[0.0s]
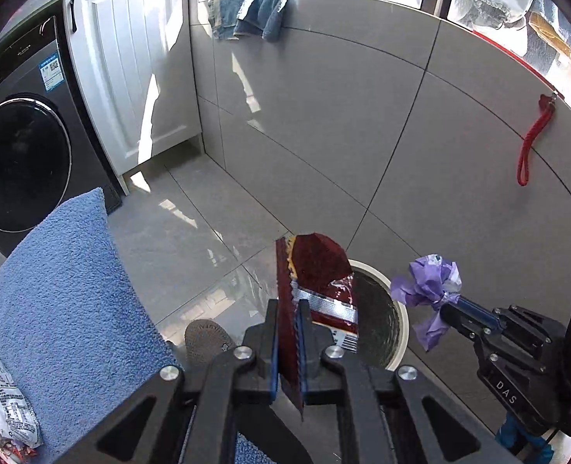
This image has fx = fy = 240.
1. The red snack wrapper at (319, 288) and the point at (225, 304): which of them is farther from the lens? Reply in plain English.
Between the red snack wrapper at (319, 288) and the point at (225, 304), the one lying at greater depth is the point at (225, 304).
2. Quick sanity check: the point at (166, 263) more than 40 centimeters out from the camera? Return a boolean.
True
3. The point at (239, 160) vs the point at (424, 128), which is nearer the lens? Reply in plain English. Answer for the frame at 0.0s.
Of the point at (239, 160) and the point at (424, 128), the shallower in depth is the point at (424, 128).
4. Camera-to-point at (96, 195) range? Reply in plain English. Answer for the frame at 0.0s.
As far as I can tell, the point at (96, 195) is 24.5 centimeters from the camera.
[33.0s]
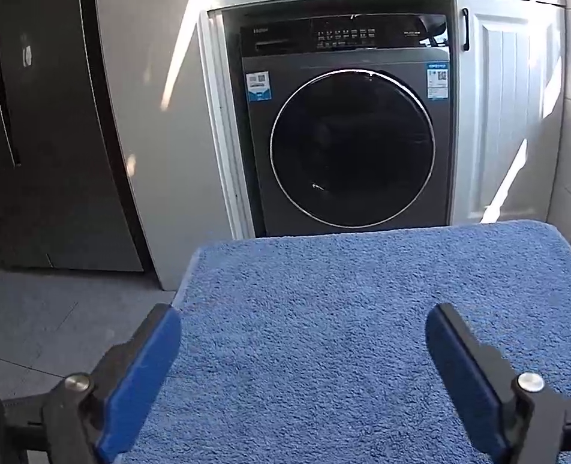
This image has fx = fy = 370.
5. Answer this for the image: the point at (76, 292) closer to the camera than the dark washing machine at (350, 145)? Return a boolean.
False
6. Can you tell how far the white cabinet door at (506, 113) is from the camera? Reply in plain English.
The picture puts the white cabinet door at (506, 113) at a depth of 95.9 centimeters.
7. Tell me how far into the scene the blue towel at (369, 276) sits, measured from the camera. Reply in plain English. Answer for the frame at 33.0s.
Along the camera's viewing axis, the blue towel at (369, 276) is 48.2 centimeters out.
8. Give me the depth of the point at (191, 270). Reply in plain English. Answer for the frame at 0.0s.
The distance between the camera and the point at (191, 270) comes out to 70.0 centimeters.
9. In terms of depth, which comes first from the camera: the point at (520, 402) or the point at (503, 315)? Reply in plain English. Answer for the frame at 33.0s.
Depth-wise, of the point at (520, 402) and the point at (503, 315), the nearer is the point at (520, 402).
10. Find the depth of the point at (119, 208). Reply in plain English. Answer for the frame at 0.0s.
Relative to the camera, the point at (119, 208) sits at a depth of 82.2 centimeters.
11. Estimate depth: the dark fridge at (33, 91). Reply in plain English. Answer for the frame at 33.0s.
The dark fridge at (33, 91) is at a depth of 102.5 centimeters.
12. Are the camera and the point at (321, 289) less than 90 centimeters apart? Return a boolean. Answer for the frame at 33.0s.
True
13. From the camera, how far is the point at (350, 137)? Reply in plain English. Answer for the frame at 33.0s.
The distance between the camera and the point at (350, 137) comes out to 101.5 centimeters.
